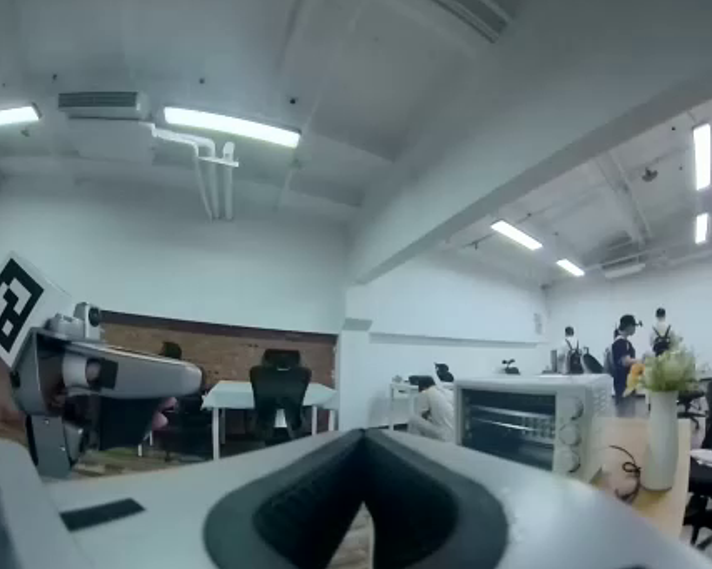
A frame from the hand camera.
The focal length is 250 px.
Would the spot at pixel [244, 209] be farther from the viewpoint than the spot at pixel [511, 296]? No.
Which one is more in the foreground, the spot at pixel [237, 443] or the spot at pixel [315, 259]? The spot at pixel [237, 443].
Estimate how far from the lens the spot at pixel [511, 177] is. Use metres. ~1.37 metres.
Seen from the camera, which is farther off, the spot at pixel [501, 204] or the spot at pixel [359, 331]? The spot at pixel [359, 331].
From the spot at pixel [244, 209], how far is the spot at pixel [315, 259]? Use metres. ~1.21 metres.
Give the 3D distance separating the spot at pixel [511, 296] and the spot at pixel [359, 331]. Use metres. ~3.69 metres.
distance from the spot at pixel [511, 177] to the spot at pixel [237, 443]? Use metres. ~3.61 metres.
